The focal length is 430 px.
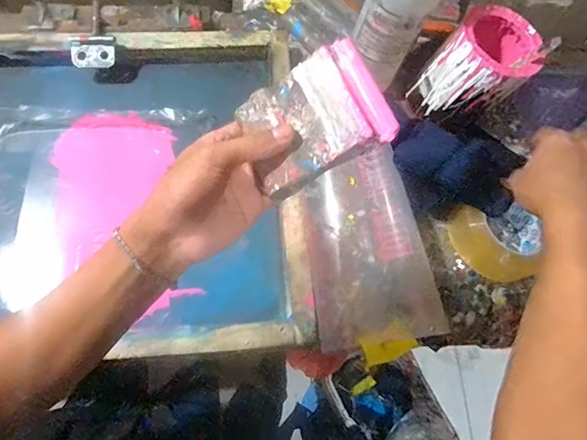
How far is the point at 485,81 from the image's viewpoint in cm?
56.3

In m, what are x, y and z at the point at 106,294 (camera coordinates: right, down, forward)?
(-0.135, 0.054, 0.297)

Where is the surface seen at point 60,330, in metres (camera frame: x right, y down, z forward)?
(-0.172, 0.082, 0.301)

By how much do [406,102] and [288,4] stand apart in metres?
0.254

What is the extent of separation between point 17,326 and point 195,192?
177 mm

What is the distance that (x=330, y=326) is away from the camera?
0.537 m

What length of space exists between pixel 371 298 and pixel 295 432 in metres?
0.748

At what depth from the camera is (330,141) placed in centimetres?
28.5

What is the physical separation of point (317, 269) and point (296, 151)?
0.248 metres

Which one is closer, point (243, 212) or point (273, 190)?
point (273, 190)

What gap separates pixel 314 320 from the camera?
513 millimetres

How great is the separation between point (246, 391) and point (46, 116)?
48.5 centimetres

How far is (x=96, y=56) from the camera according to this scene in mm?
600

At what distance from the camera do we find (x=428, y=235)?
2.046 feet

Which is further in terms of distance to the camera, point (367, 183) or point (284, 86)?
point (367, 183)

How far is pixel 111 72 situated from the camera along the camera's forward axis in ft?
2.041

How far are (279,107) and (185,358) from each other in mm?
419

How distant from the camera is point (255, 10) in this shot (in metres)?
0.722

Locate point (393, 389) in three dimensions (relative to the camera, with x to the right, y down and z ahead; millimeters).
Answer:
(225, 389, 1023)

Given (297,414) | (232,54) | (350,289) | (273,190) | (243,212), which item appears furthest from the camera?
(297,414)

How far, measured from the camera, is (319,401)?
3.844 ft

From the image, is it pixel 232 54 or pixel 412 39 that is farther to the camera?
pixel 232 54

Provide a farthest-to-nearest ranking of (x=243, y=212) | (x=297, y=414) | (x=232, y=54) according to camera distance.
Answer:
1. (x=297, y=414)
2. (x=232, y=54)
3. (x=243, y=212)
